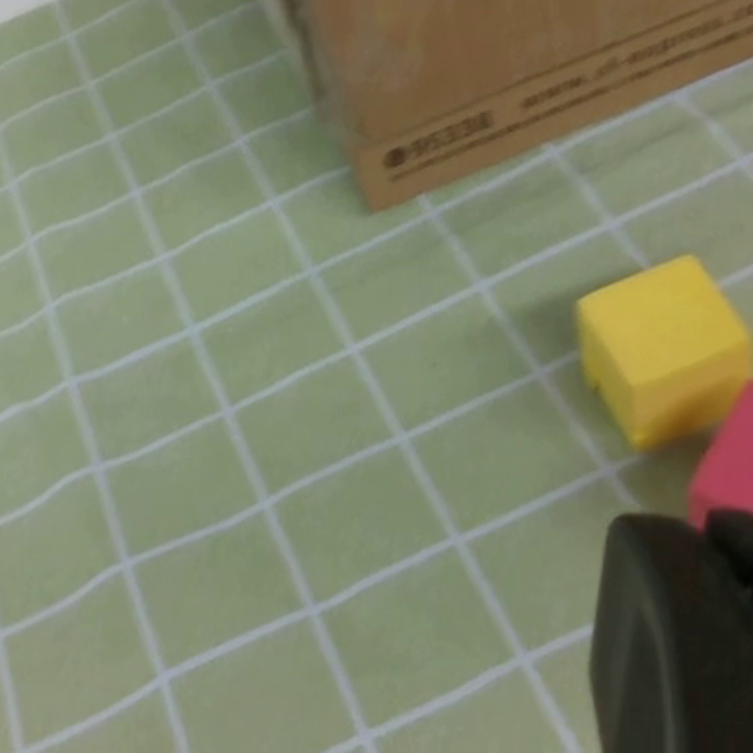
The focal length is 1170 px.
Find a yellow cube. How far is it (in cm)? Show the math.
Location: (666, 343)
Endpoints: (635, 276), (699, 429)
Size in the image = √((699 − 635)² + (429 − 276)²) = 166 px
Physical size ≈ 4.9 cm
Depth = focal length × physical size / size in the image = 1170 × 4.9 / 166 = 34.5 cm
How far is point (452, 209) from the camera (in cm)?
43.3
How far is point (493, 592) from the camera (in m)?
0.342
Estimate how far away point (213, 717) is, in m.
0.343
